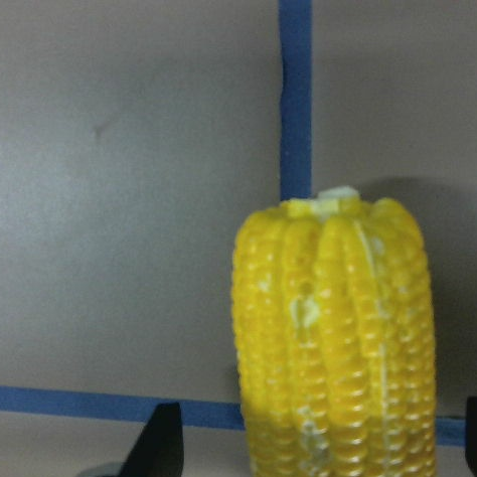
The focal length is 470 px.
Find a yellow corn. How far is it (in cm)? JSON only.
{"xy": [334, 324], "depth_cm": 10.5}
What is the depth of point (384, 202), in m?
0.12
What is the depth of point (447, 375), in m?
0.15
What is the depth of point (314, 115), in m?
0.14
